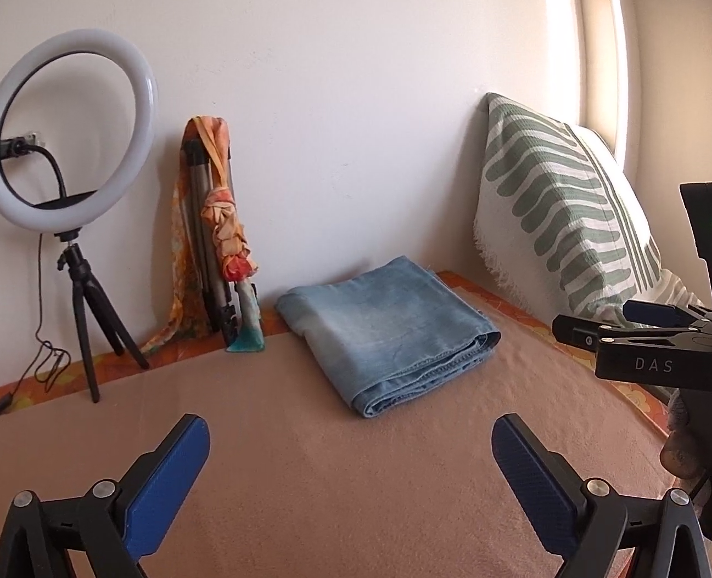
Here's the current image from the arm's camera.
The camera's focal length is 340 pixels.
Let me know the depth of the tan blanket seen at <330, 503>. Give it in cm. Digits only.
25
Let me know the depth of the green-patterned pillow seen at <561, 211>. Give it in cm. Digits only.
52
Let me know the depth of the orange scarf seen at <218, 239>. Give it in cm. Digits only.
38
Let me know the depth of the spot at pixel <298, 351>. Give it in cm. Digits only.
45
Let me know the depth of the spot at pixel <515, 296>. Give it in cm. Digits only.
59
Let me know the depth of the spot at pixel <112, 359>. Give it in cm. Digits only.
41
